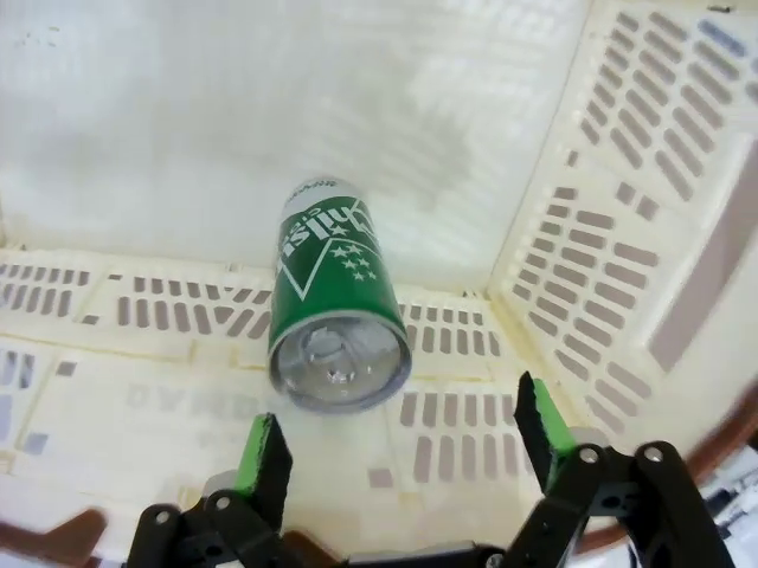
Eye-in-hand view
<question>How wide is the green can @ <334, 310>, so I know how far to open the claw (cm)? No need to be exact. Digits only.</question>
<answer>5</answer>
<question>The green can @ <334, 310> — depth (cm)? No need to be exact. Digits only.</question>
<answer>15</answer>
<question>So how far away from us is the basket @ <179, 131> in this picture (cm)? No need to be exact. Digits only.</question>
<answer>21</answer>
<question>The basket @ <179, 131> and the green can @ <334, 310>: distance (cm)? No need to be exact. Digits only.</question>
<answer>15</answer>
